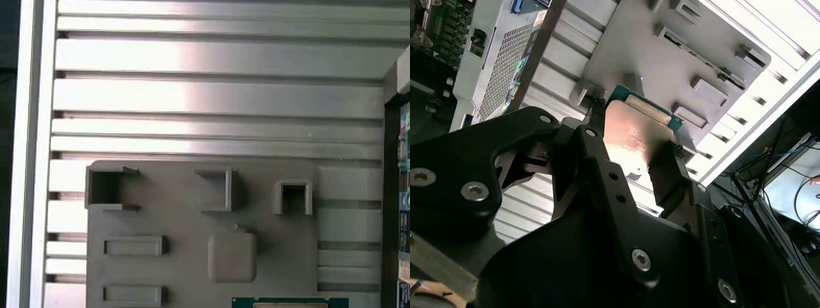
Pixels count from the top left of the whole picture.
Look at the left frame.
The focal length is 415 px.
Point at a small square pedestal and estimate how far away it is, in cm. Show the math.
Pixel: (231, 255)
Opposite edges: (232, 232), (232, 282)
Span in pixels = 282 - 232 = 50 px
Physical span ≈ 3.0 cm
Distance from the camera = focal length * physical span / span in pixels = 415 * 3.0 / 50 = 24.9 cm
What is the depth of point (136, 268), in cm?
38.9
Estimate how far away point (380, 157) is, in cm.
39.9
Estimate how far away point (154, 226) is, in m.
0.39
